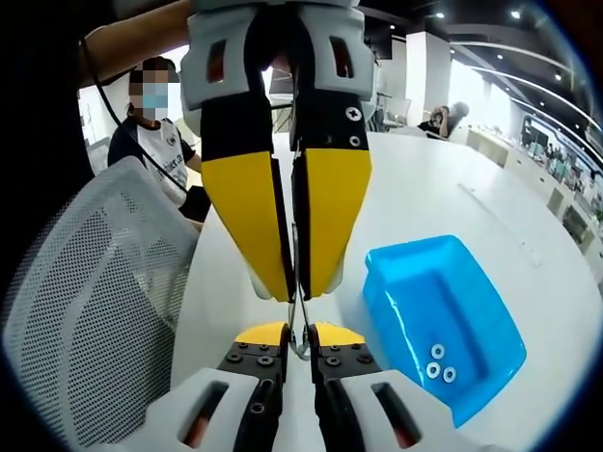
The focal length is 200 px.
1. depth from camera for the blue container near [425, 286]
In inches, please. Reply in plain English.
The scene depth at the blue container near [425, 286] is 7.6 in.
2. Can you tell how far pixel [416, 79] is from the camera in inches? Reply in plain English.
In camera coordinates, pixel [416, 79] has a depth of 106.2 in.
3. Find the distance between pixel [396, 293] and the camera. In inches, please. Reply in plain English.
Along the camera's viewing axis, pixel [396, 293] is 7.5 in out.
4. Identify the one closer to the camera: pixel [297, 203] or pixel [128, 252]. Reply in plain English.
Comparing how far pixel [297, 203] and pixel [128, 252] are from the camera, the nearer is pixel [297, 203].
